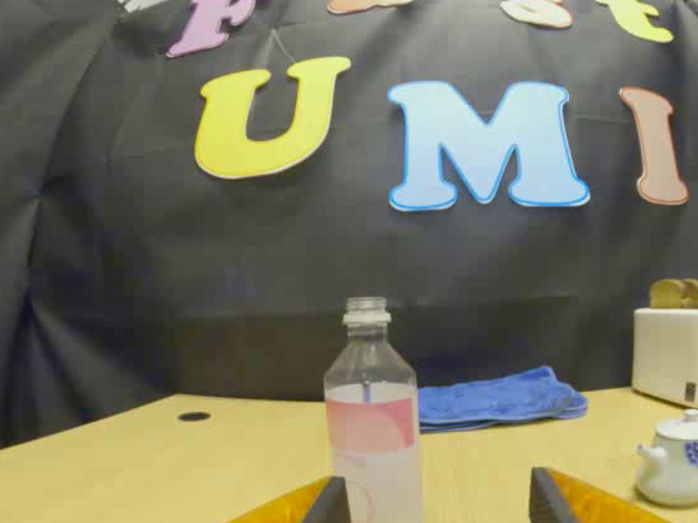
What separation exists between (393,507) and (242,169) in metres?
0.737

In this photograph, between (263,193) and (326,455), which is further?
(263,193)

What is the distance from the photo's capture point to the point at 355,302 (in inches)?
10.28

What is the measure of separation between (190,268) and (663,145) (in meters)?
1.034

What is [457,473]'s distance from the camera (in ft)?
1.158

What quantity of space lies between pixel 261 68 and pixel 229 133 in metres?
0.200

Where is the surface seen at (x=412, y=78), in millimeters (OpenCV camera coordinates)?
(112, -436, 758)

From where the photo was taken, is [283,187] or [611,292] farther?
[283,187]

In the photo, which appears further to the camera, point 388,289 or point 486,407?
point 388,289

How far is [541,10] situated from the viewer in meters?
0.747

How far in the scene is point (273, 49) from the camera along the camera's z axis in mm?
840

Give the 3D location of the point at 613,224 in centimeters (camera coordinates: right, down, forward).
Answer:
(48.9, -9.4, 63.8)

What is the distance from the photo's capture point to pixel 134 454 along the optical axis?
427 millimetres

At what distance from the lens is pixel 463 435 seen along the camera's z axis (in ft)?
1.554

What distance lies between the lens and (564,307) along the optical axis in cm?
63.6

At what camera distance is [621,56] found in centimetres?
69.3

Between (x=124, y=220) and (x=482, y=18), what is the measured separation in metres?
0.972

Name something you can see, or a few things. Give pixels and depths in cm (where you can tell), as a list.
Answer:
- water bottle [373, 430]
- wide wooden table [124, 474]: 35.6 cm
